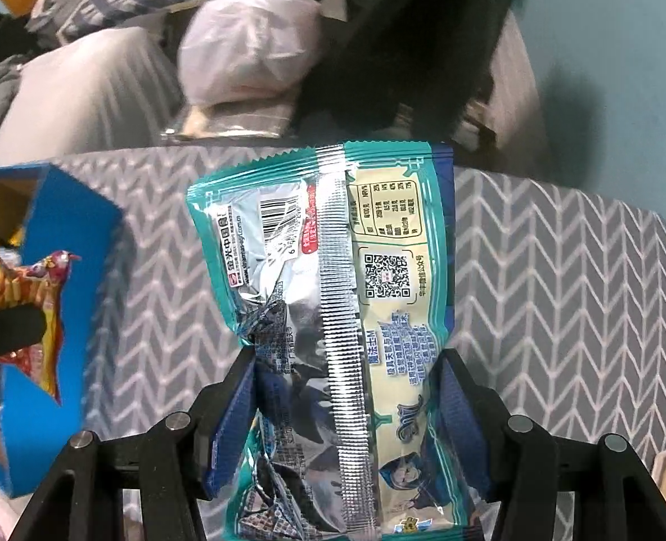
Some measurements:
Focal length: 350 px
Not the pixel distance, the real one: how far is the spot at (149, 242) from the spot at (287, 17)? Report lengths in mm. Leave out the unit. -> 414
Which is the closer of the two, the spot at (477, 431) or the spot at (287, 17)? -> spot at (477, 431)
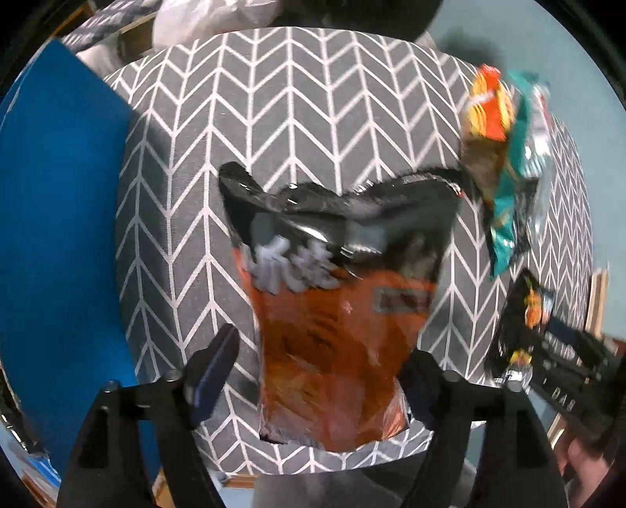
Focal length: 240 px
Not the pixel distance, the real one: how far is the spot at (229, 317) from the spot at (211, 148)? Report lengths in mm. Leave out the unit. -> 101
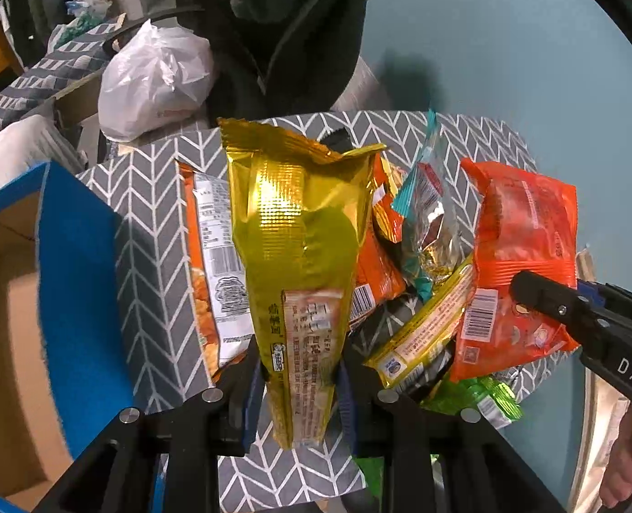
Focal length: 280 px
Not the pixel distance, the real one: how far is the spot at (151, 396) from the spot at (412, 406)? Report lengths in mm. Leave out the unit. -> 212
